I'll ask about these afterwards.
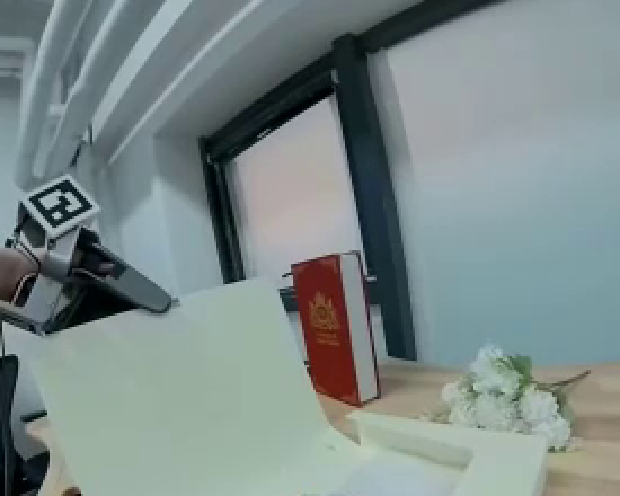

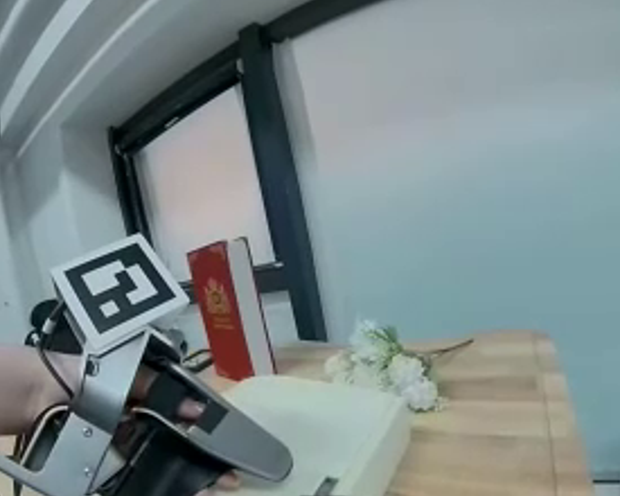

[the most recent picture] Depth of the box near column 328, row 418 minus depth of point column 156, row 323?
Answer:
11.9 centimetres
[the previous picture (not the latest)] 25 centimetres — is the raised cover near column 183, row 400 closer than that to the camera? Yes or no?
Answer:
no
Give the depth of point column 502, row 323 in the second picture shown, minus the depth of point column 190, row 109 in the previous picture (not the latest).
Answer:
-54.0 centimetres
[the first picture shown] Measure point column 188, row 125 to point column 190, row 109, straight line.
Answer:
14.6 centimetres
